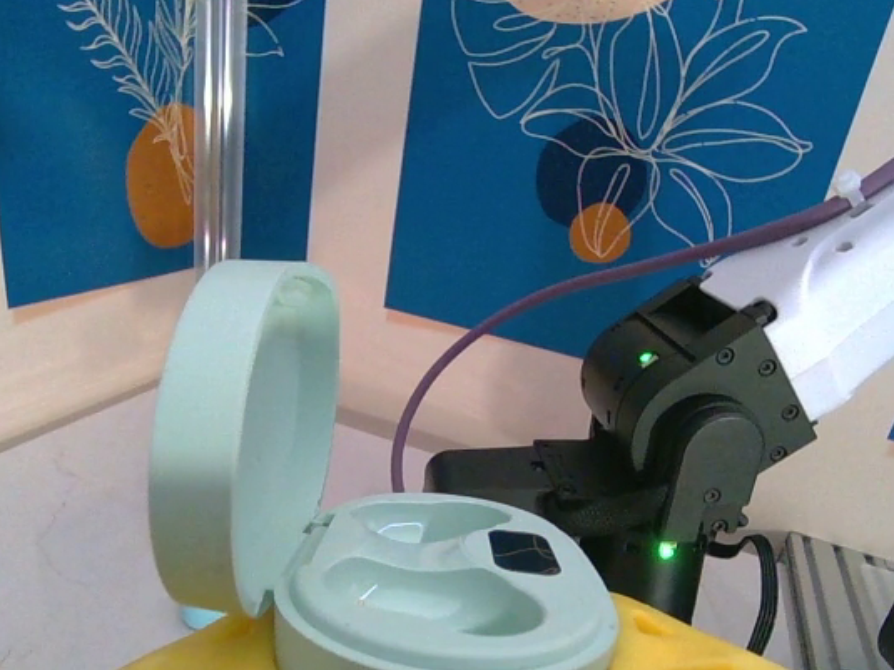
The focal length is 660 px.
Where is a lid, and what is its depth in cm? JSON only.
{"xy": [274, 428], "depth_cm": 9.5}
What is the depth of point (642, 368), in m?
0.250
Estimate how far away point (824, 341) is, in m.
0.234
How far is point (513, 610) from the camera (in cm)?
7.3
